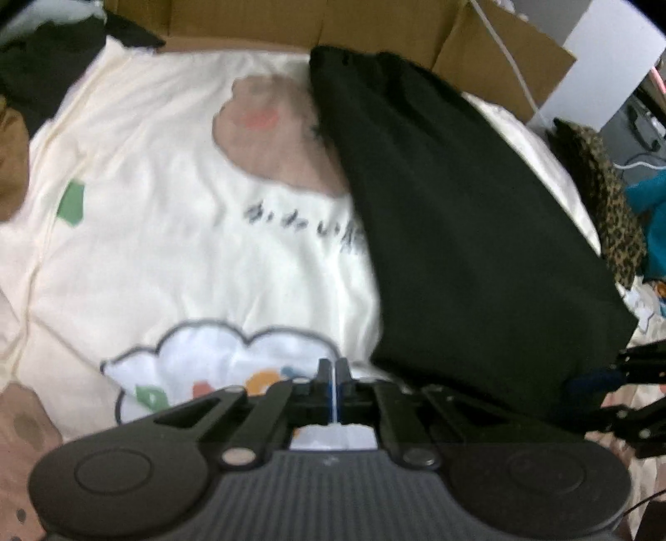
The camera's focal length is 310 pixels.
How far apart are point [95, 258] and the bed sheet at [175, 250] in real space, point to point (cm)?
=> 7.0
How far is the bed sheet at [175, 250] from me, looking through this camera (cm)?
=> 19.5
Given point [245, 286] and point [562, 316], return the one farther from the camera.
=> point [562, 316]
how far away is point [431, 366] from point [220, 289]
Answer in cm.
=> 14.8
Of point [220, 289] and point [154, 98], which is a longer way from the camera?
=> point [154, 98]
